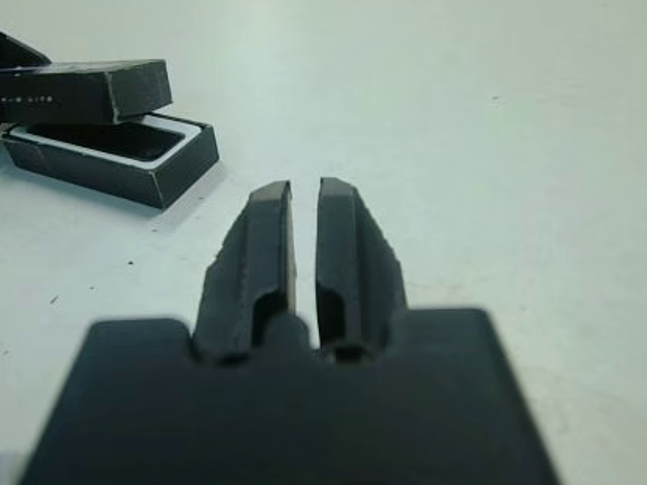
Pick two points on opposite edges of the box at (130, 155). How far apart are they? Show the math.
Actual span ~ 11.2 cm
Edge pixels: (4, 130), (207, 171)
Apparent span = sqrt((207 - 4)**2 + (171 - 130)**2) = 207 px
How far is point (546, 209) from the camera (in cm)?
20.9
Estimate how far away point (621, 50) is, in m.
0.33
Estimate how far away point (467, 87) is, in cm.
30.1
